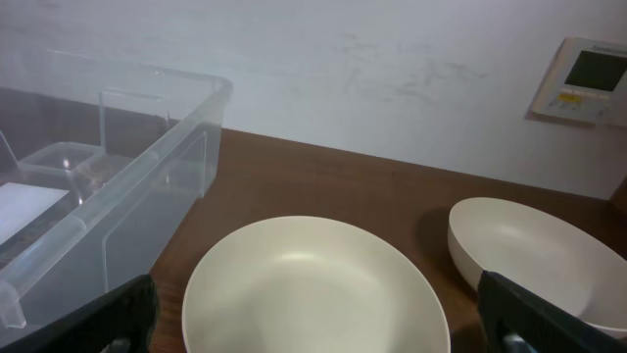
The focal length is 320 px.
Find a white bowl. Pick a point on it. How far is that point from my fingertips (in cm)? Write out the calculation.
Where the fingertips would meet: pixel (310, 292), depth: about 9.5 cm
White bowl: pixel (304, 287), depth: about 30.7 cm
Ahead = object depth - fingertip depth = 30.7 - 9.5 = 21.2 cm
Right of the fingertips: about -0.6 cm
Down from the fingertips: about 7.4 cm
Distance = sqrt(ahead^2 + right^2 + down^2) = sqrt(21.2^2 + (-0.6)^2 + 7.4^2) = 22.5 cm
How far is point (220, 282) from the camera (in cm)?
26.7
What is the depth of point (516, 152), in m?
0.593
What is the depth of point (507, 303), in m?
0.076
